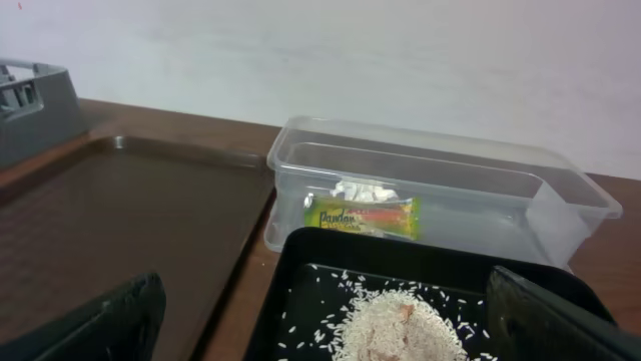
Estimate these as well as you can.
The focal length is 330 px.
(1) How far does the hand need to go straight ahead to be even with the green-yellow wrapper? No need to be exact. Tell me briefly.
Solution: I'd say 238 mm.
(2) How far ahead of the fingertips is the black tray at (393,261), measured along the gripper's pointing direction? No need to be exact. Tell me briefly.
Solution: 175 mm forward.
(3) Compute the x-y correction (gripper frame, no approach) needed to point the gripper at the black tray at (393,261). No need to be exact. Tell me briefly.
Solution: It's 70 mm right and 126 mm down.
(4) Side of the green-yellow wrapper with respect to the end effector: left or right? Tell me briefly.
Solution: Should be right.
